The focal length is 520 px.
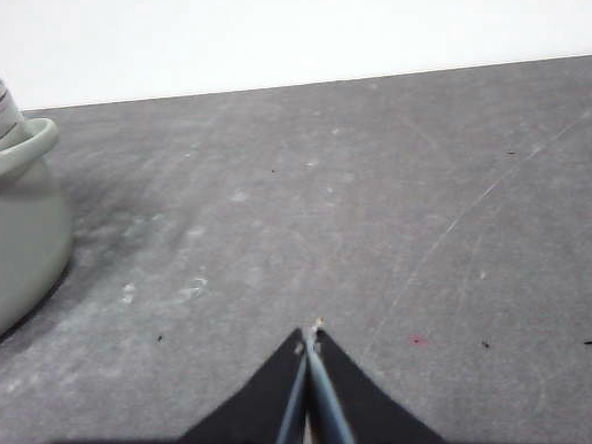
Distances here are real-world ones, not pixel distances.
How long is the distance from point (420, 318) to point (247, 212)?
19.8 centimetres

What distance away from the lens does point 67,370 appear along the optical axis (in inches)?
12.34

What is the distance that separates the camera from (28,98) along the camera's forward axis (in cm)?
84.0

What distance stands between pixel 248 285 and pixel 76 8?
0.592 m

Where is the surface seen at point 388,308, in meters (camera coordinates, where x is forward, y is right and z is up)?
(0.318, 0.057, -0.053)

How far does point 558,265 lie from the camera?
327 mm

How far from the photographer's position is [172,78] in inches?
31.13

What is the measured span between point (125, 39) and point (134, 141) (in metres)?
0.209

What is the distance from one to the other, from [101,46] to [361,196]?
0.532m

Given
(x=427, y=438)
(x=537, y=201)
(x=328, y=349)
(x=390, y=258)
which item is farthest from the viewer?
(x=537, y=201)

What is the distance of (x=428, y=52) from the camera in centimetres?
71.3

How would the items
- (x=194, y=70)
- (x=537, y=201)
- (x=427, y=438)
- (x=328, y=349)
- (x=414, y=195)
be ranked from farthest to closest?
(x=194, y=70) → (x=414, y=195) → (x=537, y=201) → (x=328, y=349) → (x=427, y=438)

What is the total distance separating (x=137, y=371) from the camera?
303mm

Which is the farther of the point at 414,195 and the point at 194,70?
the point at 194,70

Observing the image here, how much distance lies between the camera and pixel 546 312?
293 mm

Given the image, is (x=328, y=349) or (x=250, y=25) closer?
(x=328, y=349)

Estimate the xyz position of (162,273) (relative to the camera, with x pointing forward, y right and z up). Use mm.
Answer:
(389, -100, -39)

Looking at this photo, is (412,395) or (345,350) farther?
(345,350)

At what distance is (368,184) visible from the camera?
0.464m

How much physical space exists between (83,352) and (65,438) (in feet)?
0.215

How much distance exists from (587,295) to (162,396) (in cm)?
25.0

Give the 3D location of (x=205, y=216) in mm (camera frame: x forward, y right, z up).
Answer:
(456, -79, 5)

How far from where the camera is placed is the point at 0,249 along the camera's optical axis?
31.8 cm
